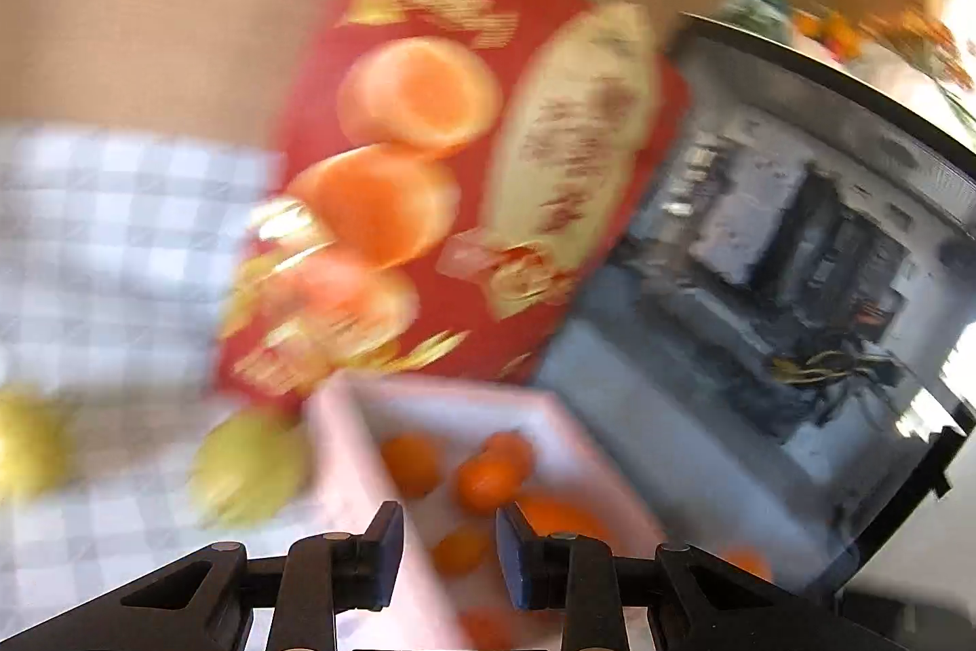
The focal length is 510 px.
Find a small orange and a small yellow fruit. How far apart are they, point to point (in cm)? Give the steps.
Small orange: pixel (410, 456), depth ≈ 32.5 cm
Small yellow fruit: pixel (251, 462), depth ≈ 24.4 cm
Offset across the image ≈ 7.6 cm
Depth offset = 32.5 − 24.4 = 8.1 cm
Straight-line distance = √(offset across the image² + depth offset²) = √(7.6² + 8.1²) = 11.1 cm
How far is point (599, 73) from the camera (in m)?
0.272
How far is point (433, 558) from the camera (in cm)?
30.9
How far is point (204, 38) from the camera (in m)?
0.228
